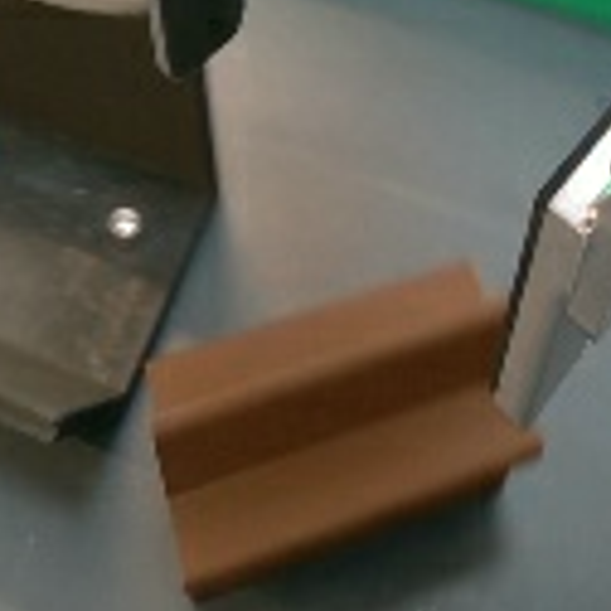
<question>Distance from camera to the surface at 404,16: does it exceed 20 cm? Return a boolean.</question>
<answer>true</answer>
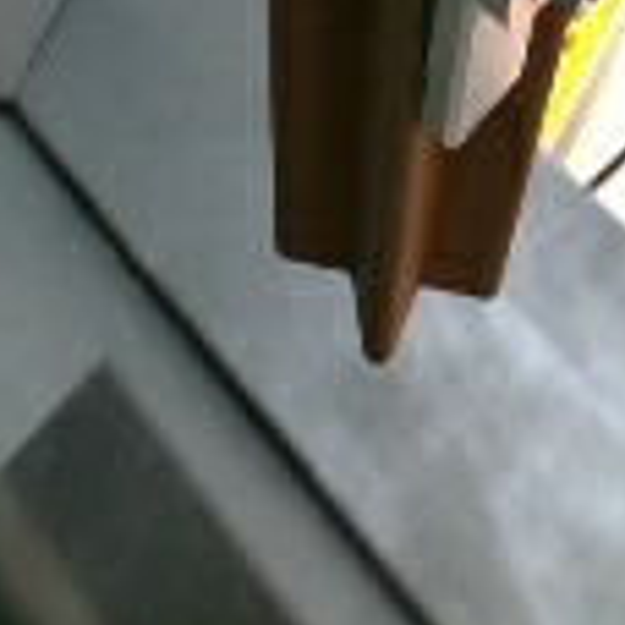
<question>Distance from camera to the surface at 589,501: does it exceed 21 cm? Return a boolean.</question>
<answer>true</answer>
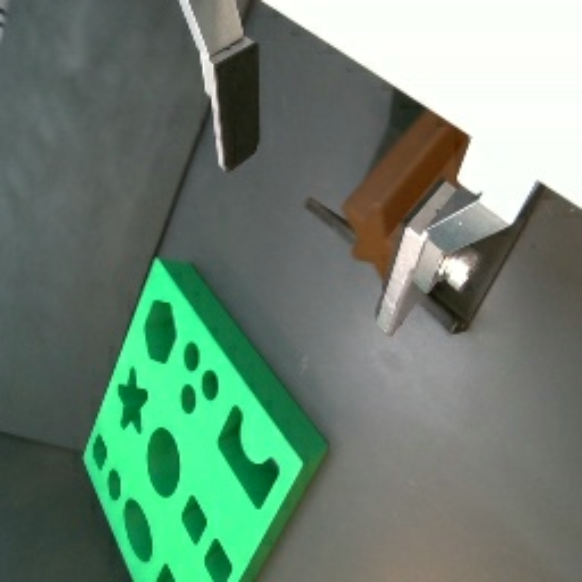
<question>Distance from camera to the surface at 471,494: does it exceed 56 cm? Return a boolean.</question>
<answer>false</answer>
